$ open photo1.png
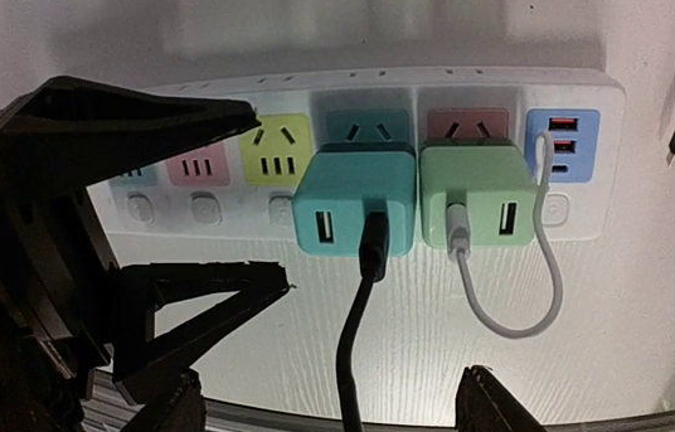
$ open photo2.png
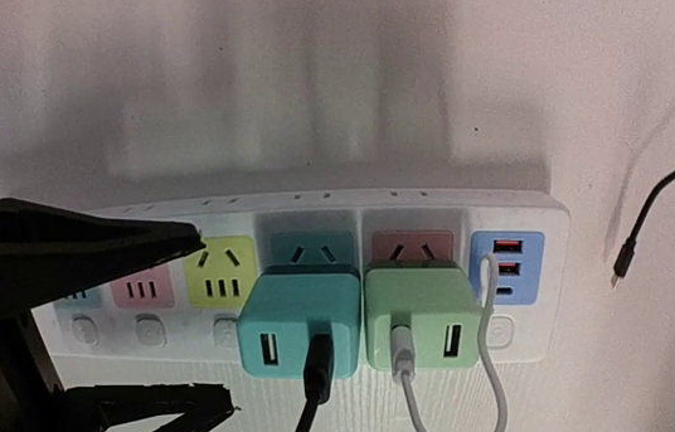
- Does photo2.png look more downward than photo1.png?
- No
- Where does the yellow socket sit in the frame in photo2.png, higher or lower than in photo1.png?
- Lower
